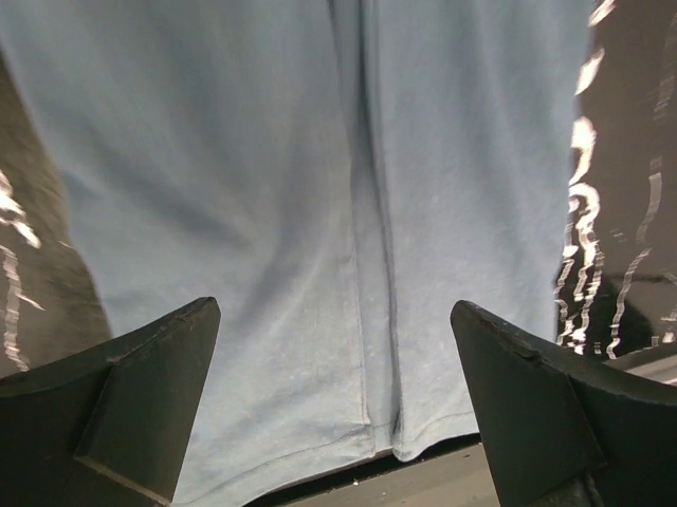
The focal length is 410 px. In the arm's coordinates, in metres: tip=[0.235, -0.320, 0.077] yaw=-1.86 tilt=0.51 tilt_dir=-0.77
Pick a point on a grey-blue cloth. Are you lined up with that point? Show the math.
Grey-blue cloth: at (342, 168)
Going straight down, the gripper lands at: (305, 247)
Offset right in the picture ≈ 0.017 m
Offset up in the picture ≈ 0.040 m
Picture right, in the arm's axes = (cos(yaw), sin(yaw)) = (cos(-1.86), sin(-1.86)) = (-0.285, -0.958)
Picture up, in the arm's axes = (-sin(yaw), cos(yaw)) = (0.958, -0.285)
Move = offset right × picture right + offset up × picture up = 0.017 × (-0.285, -0.958) + 0.040 × (0.958, -0.285) = (0.033, -0.028) m
Goal = tip + move = (0.235, -0.320) + (0.033, -0.028) = (0.268, -0.348) m
Length of the move = √(0.033² + (-0.028)²) = 0.043 m
Lined up (within 0.02 m)? 0.043 ≥ 0.02, so no
